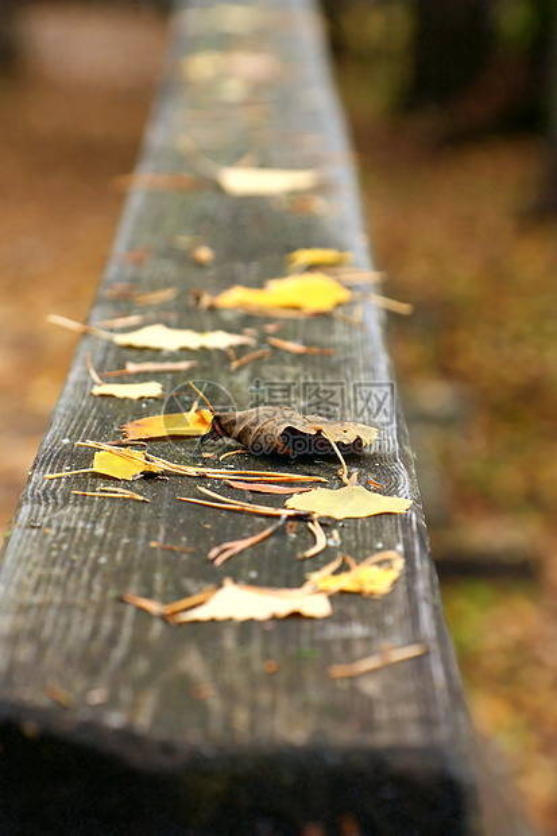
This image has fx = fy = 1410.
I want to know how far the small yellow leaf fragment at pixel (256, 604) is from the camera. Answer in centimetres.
32.0 centimetres
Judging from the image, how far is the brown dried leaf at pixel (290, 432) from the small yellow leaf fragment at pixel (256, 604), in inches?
3.1 inches
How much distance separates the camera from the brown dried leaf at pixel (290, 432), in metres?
0.387 metres
